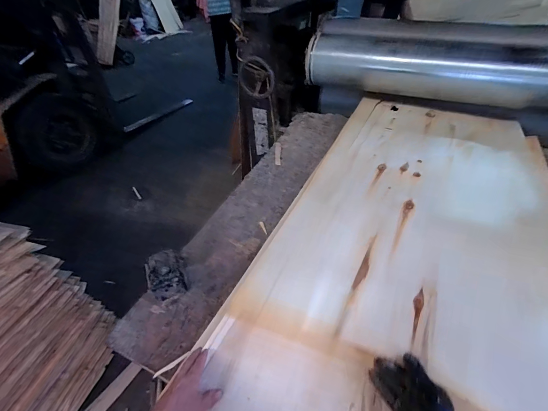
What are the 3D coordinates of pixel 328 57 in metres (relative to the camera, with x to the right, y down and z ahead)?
(0.227, -0.607, 1.118)

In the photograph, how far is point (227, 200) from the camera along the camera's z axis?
0.905 metres

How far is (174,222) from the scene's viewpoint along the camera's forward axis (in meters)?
2.332

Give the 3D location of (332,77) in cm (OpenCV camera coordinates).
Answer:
(25.0, -54.9, 116.6)

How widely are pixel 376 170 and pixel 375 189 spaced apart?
0.105 m

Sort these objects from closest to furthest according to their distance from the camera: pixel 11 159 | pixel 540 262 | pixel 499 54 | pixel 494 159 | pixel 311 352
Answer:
pixel 311 352
pixel 540 262
pixel 494 159
pixel 499 54
pixel 11 159

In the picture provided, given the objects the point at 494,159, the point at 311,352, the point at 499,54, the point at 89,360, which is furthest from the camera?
the point at 89,360

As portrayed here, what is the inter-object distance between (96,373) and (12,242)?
0.680 m

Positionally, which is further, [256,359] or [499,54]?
[499,54]

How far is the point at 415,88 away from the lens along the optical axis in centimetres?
109.1

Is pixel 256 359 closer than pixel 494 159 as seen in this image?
Yes

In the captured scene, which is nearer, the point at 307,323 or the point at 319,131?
the point at 307,323

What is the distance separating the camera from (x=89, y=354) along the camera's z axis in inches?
44.42

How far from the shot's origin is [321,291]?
0.525 m

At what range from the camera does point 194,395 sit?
40.0 cm

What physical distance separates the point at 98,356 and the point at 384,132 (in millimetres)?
1471

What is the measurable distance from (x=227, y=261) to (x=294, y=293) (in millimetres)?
267

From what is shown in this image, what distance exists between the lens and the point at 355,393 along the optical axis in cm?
43.1

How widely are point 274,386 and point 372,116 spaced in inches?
40.69

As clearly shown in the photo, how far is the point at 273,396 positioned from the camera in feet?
1.426

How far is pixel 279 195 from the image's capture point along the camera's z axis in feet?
3.024

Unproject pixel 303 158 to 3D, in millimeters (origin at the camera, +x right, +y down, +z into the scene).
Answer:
(114, -181, 1060)

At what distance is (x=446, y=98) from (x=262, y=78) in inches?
29.58
